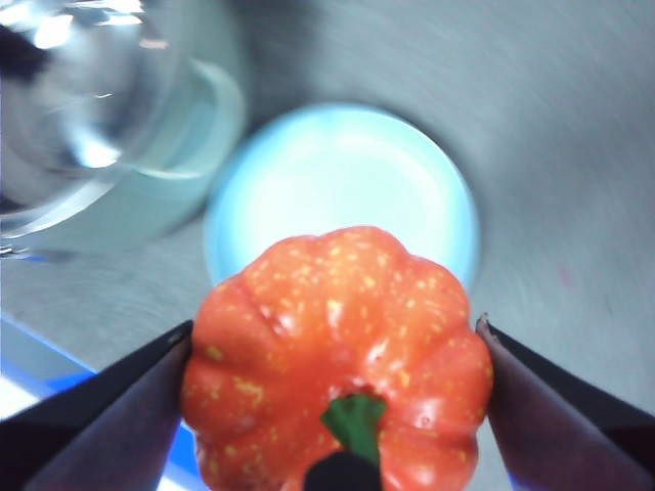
Between point (55, 289) and the pumpkin @ (338, 348), the object deeper in the scene is point (55, 289).
The camera's distance to point (220, 431) comes out to 9.8 cm.
From the lens, point (555, 427) is about 8.8 cm away.
